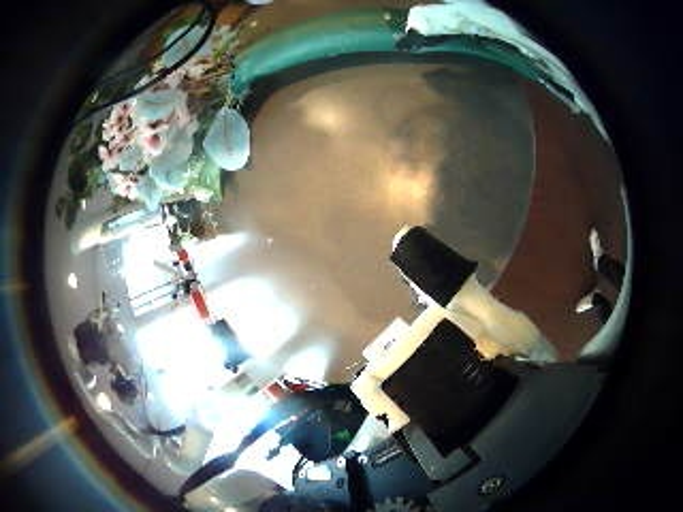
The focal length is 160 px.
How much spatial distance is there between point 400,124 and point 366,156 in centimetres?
2.9

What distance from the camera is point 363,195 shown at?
3.85 inches

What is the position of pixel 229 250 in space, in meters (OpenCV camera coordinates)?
(-0.172, -0.002, 0.228)

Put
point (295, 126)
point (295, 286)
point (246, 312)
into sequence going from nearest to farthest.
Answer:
point (295, 126), point (295, 286), point (246, 312)

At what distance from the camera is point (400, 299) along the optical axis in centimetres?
10.2

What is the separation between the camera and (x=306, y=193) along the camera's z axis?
0.121m

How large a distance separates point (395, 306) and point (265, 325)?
0.209m

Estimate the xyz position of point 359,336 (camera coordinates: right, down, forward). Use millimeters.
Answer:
(20, 73, 129)

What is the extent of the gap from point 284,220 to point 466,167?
14.0 centimetres

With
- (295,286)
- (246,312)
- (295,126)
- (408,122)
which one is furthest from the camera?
(246,312)

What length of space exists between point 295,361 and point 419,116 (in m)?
0.302

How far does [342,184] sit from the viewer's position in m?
0.104

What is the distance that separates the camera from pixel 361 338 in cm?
12.9

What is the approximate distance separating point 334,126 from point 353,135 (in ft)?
0.059

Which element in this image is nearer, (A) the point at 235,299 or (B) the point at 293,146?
(B) the point at 293,146

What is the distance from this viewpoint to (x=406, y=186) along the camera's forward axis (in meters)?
0.083

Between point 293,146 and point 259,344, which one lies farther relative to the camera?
point 259,344

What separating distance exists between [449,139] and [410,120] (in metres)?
0.024

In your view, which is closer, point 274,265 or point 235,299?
point 274,265

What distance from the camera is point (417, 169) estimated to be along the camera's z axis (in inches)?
3.03

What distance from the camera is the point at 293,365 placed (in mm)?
220

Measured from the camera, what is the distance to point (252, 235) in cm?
17.7

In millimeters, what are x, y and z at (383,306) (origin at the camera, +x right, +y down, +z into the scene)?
(34, 39, 110)
